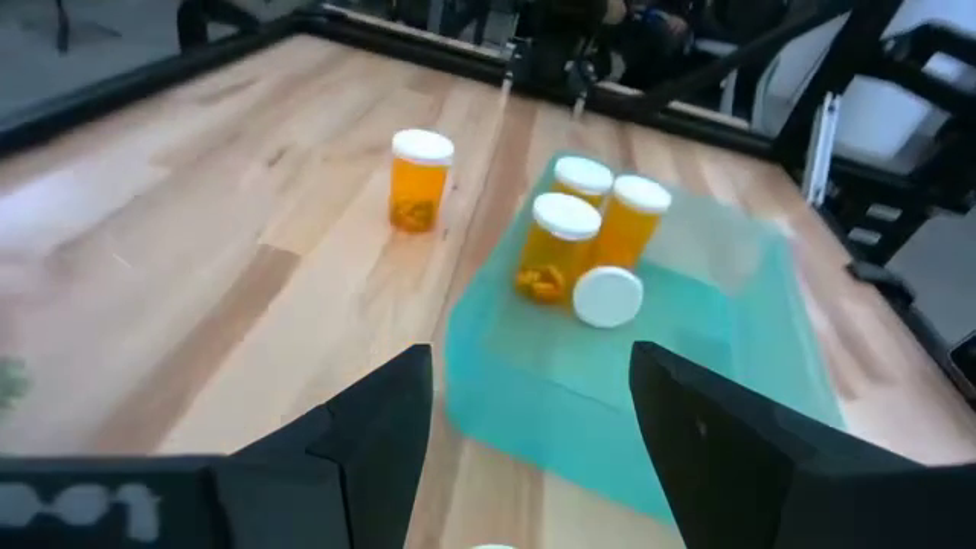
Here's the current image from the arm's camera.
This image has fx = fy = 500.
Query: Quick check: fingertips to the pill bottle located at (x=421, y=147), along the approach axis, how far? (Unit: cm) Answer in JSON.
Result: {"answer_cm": 27.1}
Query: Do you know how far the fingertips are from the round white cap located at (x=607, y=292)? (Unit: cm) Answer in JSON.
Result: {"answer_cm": 22.8}
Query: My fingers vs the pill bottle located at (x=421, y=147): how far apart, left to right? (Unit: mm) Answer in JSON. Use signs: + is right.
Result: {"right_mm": -62}
